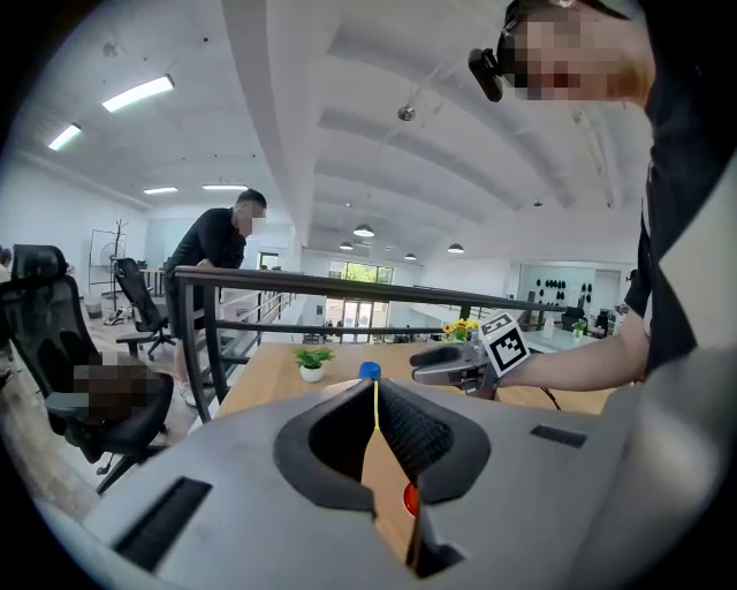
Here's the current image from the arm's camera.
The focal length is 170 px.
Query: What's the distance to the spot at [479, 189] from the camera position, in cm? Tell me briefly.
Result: The depth of the spot at [479, 189] is 364.3 cm.
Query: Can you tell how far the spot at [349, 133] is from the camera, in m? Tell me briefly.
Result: Along the camera's viewing axis, the spot at [349, 133] is 2.442 m out.
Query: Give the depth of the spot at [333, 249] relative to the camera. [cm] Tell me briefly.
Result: Seen from the camera, the spot at [333, 249] lies at a depth of 687.0 cm.
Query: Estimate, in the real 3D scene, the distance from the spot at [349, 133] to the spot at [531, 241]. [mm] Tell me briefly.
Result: The distance separating the spot at [349, 133] and the spot at [531, 241] is roughly 5167 mm.
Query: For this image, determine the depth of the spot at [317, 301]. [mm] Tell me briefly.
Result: The camera sees the spot at [317, 301] at a depth of 7440 mm.
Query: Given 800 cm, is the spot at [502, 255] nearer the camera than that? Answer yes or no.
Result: Yes
